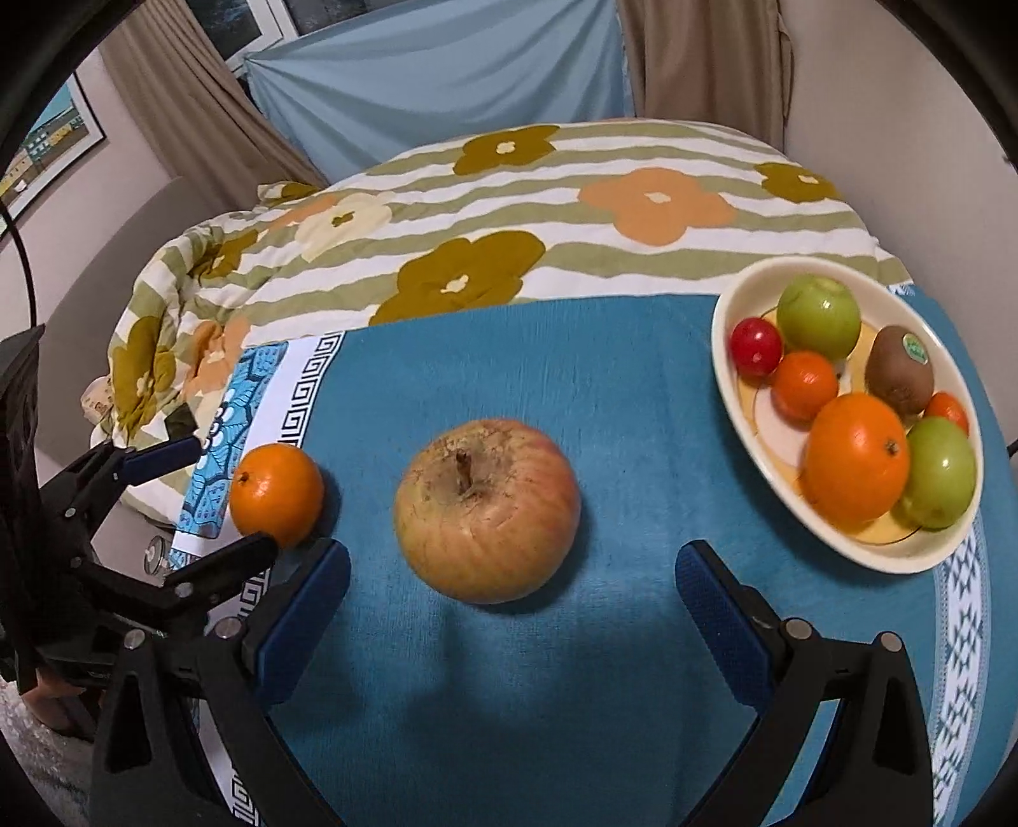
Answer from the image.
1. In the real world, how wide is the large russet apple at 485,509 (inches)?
roughly 2.7 in
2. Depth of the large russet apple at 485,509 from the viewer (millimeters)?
That's 122 mm.
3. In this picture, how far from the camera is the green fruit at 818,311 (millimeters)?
147 mm from the camera.
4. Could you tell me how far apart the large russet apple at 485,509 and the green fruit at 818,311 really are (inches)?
7.5 in
